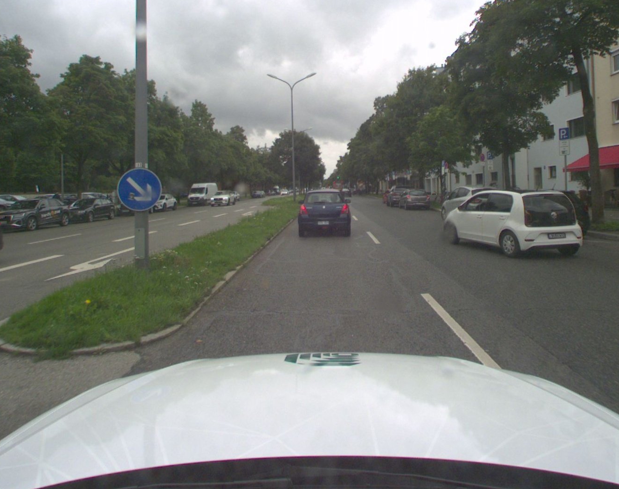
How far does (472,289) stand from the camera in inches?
270

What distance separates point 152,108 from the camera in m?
36.8

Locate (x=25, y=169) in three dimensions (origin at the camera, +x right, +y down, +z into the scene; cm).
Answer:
(-4560, -1197, 7223)

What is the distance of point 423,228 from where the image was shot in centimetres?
1728

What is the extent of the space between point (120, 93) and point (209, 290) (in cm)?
2979

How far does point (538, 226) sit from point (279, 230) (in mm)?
8387

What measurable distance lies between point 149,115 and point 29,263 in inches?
1163

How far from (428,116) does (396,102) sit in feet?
22.4

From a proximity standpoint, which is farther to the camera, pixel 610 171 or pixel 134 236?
pixel 610 171

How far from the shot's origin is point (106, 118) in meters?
29.7

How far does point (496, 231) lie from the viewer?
10136 mm

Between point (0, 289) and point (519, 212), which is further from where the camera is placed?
point (519, 212)

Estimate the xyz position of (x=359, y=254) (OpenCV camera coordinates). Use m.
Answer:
(1.16, 0.20, 10.63)

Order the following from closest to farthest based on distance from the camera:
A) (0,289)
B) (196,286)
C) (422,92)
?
1. (196,286)
2. (0,289)
3. (422,92)

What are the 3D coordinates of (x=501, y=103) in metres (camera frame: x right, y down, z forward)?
(8.17, -5.91, 18.45)

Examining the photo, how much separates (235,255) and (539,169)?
31679 mm

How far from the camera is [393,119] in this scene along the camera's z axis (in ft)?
125

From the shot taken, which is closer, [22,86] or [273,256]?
[273,256]

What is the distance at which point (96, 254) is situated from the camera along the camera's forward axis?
1157cm

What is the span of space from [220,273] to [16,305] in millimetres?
2892

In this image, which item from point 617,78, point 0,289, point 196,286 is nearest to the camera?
point 196,286

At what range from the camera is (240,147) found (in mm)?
72420

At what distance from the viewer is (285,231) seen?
1632 cm
